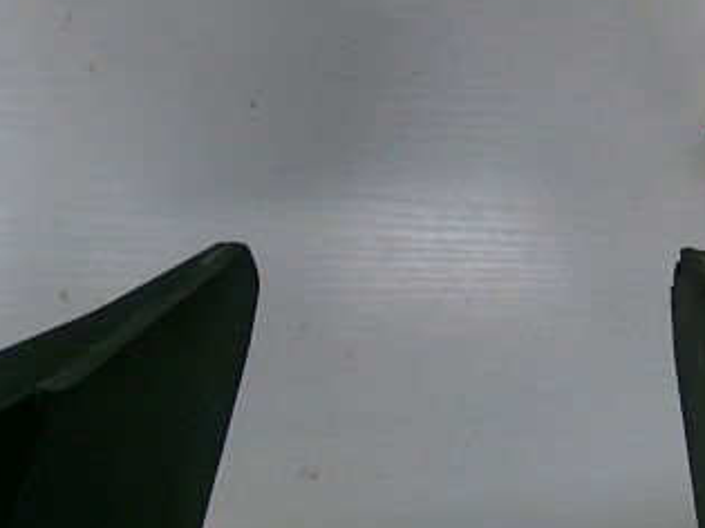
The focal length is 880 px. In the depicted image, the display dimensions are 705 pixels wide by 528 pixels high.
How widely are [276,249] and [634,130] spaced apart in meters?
0.16

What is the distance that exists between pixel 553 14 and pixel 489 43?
0.097 ft

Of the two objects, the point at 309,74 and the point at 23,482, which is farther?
the point at 309,74

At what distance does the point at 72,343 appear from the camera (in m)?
0.11

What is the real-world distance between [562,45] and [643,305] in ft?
0.46

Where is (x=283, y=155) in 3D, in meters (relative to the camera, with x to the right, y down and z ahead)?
(-0.025, -0.040, 0.328)

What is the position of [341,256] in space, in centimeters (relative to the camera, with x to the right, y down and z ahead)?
(-0.4, -0.4, 35.3)

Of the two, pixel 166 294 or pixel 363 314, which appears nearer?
pixel 166 294

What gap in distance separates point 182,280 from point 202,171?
0.653 ft

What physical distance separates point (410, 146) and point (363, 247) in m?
0.04

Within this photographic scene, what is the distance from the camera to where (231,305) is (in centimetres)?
14.6

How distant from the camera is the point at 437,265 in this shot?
0.37 metres

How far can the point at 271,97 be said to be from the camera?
1.041 ft

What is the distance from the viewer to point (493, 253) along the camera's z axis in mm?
372

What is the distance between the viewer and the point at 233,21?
30.2 cm

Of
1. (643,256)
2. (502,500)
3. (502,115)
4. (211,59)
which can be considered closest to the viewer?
(211,59)

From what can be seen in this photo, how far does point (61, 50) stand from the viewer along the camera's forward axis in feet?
0.96

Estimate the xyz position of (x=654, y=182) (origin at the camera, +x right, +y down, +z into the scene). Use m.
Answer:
(0.136, -0.036, 0.381)

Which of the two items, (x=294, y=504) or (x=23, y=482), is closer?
(x=23, y=482)

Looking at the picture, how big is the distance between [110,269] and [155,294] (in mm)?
215

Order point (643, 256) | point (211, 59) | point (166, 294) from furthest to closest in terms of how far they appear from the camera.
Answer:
point (643, 256) > point (211, 59) > point (166, 294)

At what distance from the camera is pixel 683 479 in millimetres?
471

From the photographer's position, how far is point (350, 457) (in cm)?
39.8
